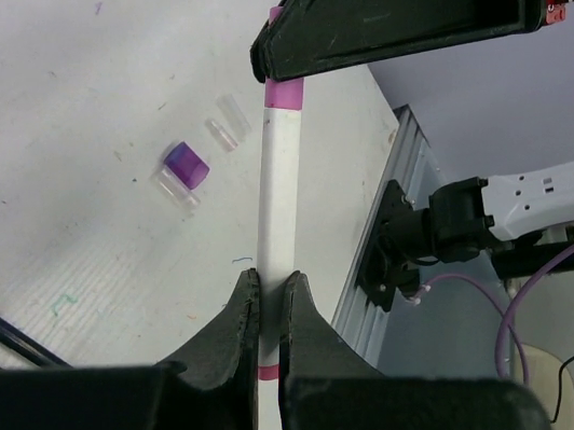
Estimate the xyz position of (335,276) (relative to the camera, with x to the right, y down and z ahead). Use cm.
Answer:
(5.5, 7.0, 47.6)

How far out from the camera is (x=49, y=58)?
0.922 feet

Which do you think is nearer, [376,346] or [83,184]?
[83,184]

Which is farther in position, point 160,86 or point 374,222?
point 374,222

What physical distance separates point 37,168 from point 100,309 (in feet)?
0.313

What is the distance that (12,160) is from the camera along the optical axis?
9.89 inches

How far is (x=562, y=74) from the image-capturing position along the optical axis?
0.616 metres

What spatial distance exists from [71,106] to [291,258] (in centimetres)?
22.3

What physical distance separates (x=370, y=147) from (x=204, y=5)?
309 mm

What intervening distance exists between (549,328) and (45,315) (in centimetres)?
274.4

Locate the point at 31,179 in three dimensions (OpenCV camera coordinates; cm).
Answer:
(-15.3, -2.1, 25.7)

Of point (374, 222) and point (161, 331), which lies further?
point (374, 222)

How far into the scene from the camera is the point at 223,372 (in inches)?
2.74

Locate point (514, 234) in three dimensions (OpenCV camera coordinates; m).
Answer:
(0.248, 0.021, 0.446)

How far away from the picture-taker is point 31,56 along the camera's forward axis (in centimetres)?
27.3

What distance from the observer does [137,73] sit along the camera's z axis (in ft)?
1.089

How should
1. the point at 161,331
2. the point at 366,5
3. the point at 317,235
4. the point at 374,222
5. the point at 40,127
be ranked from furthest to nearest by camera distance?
the point at 374,222 → the point at 317,235 → the point at 161,331 → the point at 40,127 → the point at 366,5

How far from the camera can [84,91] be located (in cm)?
29.5

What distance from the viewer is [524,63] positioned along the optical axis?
624 millimetres

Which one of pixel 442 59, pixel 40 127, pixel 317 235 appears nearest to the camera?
pixel 40 127

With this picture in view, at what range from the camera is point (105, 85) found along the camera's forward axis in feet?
1.010

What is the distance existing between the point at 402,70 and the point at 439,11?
0.628m

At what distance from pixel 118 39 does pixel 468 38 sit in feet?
0.933
